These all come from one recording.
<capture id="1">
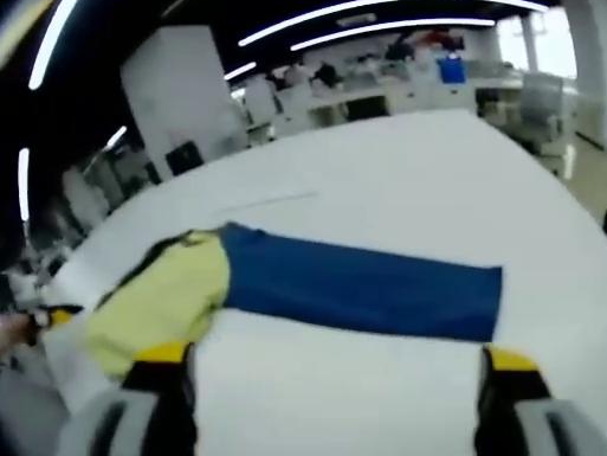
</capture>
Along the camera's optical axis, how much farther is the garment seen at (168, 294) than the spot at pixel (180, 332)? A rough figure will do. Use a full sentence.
The distance from the camera to the garment seen at (168, 294) exceeds that to the spot at pixel (180, 332) by 94 mm.

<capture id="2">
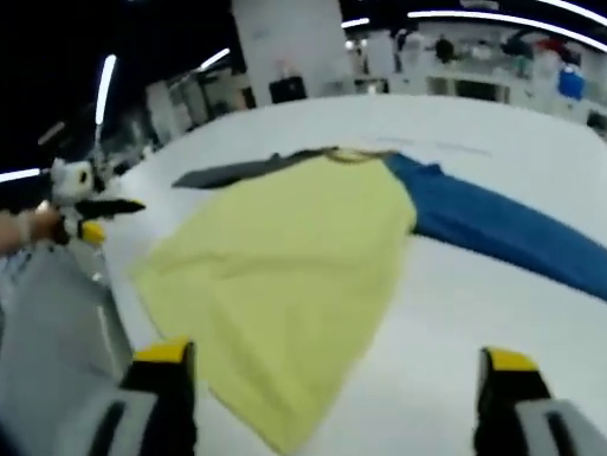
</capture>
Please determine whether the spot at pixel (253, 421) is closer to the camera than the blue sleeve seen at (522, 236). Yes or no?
Yes

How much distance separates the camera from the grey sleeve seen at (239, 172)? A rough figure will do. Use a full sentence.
The grey sleeve seen at (239, 172) has a depth from the camera of 534 mm.

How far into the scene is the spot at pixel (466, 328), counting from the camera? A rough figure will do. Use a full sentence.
In camera coordinates, the spot at pixel (466, 328) has a depth of 151 mm.

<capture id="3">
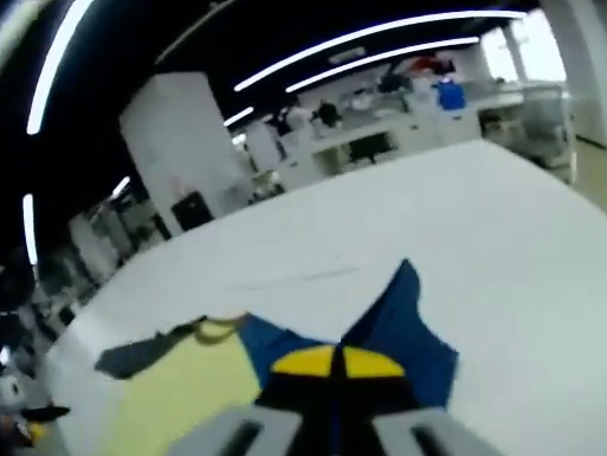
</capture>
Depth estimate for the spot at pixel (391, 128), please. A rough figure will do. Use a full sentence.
The spot at pixel (391, 128) has a depth from the camera of 1991 mm.

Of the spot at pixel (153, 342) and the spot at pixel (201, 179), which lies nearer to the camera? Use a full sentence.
Of the spot at pixel (153, 342) and the spot at pixel (201, 179), the shallower in depth is the spot at pixel (153, 342).

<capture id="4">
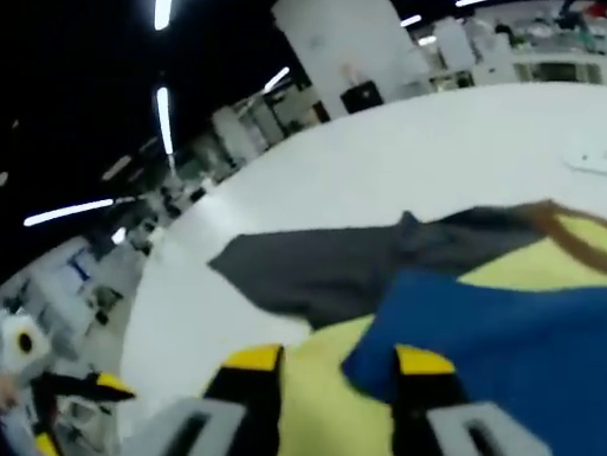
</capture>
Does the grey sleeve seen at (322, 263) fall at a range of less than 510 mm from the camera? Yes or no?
Yes

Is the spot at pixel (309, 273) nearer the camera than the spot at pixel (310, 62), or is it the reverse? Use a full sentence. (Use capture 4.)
Of the spot at pixel (309, 273) and the spot at pixel (310, 62), the shallower in depth is the spot at pixel (309, 273).

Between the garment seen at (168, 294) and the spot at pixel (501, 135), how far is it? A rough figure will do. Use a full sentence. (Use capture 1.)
The distance of the spot at pixel (501, 135) from the garment seen at (168, 294) is about 818 mm.

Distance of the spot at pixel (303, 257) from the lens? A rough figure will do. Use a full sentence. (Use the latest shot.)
The spot at pixel (303, 257) lies at roughly 271 mm from the camera.

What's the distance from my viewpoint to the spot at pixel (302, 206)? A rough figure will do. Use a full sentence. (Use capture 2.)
The distance between the camera and the spot at pixel (302, 206) comes out to 348 mm.

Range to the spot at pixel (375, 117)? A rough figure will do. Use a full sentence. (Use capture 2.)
Seen from the camera, the spot at pixel (375, 117) lies at a depth of 671 mm.

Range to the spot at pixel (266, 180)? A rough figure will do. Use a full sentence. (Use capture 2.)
Seen from the camera, the spot at pixel (266, 180) lies at a depth of 449 mm.

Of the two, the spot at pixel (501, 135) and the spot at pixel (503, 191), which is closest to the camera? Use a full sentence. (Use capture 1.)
Between the spot at pixel (501, 135) and the spot at pixel (503, 191), the one that comes first in depth is the spot at pixel (503, 191).

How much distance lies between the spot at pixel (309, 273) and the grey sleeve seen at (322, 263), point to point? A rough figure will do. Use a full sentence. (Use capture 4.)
The real-world distance between the spot at pixel (309, 273) and the grey sleeve seen at (322, 263) is approximately 16 mm.

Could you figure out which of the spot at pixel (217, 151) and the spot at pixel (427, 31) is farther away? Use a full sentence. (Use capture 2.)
Ranking the spot at pixel (217, 151) and the spot at pixel (427, 31) by depth, the farther comes out as the spot at pixel (427, 31).

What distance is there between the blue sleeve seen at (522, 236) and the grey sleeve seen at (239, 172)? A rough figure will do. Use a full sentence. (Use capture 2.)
A string stretched from the blue sleeve seen at (522, 236) to the grey sleeve seen at (239, 172) would measure 529 mm.

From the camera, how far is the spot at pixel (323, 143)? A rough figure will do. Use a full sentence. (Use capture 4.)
Along the camera's viewing axis, the spot at pixel (323, 143) is 828 mm out.

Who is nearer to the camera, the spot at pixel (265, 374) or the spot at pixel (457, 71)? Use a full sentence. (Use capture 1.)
Comparing how far the spot at pixel (265, 374) and the spot at pixel (457, 71) are from the camera, the nearer is the spot at pixel (265, 374).

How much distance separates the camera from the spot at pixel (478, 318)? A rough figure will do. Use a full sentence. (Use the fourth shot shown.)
The estimated depth of the spot at pixel (478, 318) from the camera is 110 mm.

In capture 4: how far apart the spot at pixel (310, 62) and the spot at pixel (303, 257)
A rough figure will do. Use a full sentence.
A string stretched from the spot at pixel (310, 62) to the spot at pixel (303, 257) would measure 3085 mm.

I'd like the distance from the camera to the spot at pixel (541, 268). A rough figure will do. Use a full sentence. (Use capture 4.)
The z-distance from the camera to the spot at pixel (541, 268) is 101 mm.

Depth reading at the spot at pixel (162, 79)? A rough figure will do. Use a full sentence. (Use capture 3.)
The estimated depth of the spot at pixel (162, 79) from the camera is 2312 mm.

